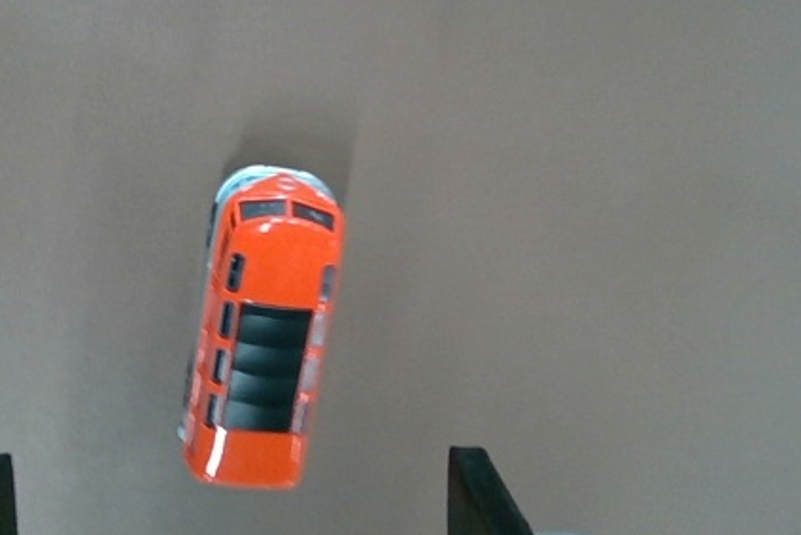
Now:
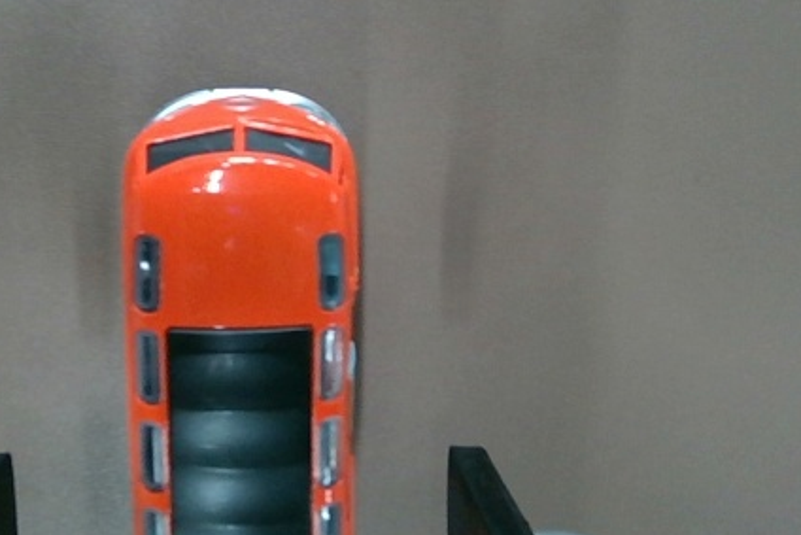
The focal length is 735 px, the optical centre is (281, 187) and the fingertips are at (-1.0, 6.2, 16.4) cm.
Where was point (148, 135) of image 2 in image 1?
[238, 195]
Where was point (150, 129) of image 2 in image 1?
[239, 192]
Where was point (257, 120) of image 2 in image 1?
[297, 196]
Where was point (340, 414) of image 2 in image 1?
[319, 355]
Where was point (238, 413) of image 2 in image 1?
[268, 348]
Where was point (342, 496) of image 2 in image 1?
[312, 397]
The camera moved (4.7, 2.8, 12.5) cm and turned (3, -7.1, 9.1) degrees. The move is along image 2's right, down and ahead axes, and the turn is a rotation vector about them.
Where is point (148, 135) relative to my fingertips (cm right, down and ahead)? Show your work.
Same point in image 1: (238, 195)
Lens distortion: small
Without the rotation = (238, 195) rotated by (-3, 7.1, -9.1) degrees = (334, 233)
Shift in x = 334 - 148 = 186 px
Pixels from centre = 334 - 281 = 53 px
Depth = (focal length · move right - pixels from centre · move ahead) / shift = (735 · 4.7 - 53 · 12.5) / 186 = (3454.5 - 662.5) / 186 = 2792 / 186 = 15.0 cm
Right of the camera = (x - centre x) · depth / focal length = (148 - 281) · 15.0 / 735 = -2.7 cm
Down from the camera = (y - centre y) · depth / focal length = (135 - 187) · 15.0 / 735 = -1.1 cm
Offset = (right, down, depth) - fingertips = (-2.7, -1.1, 15.0) - (-1.0, 6.2, 16.4) = (-1.7, -7.3, -1.4) cm
Between the fingers? no
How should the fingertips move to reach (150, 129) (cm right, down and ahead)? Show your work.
Same point in image 1: (239, 192)
Lens distortion: small
Without the rotation = (239, 192) rotated by (-3, 7.1, -9.1) degrees = (334, 230)
Shift in x = 334 - 150 = 184 px
Pixels from centre = 334 - 281 = 53 px
Depth = (focal length · move right - pixels from centre · move ahead) / shift = (735 · 4.7 - 53 · 12.5) / 184 = (3454.5 - 662.5) / 184 = 2792 / 184 = 15.2 cm
Right of the camera = (x - centre x) · depth / focal length = (150 - 281) · 15.2 / 735 = -2.7 cm
Down from the camera = (y - centre y) · depth / focal length = (129 - 187) · 15.2 / 735 = -1.2 cm
Offset = (right, down, depth) - fingertips = (-2.7, -1.2, 15.2) - (-1.0, 6.2, 16.4) = (-1.7, -7.4, -1.2) cm
Between the fingers? no
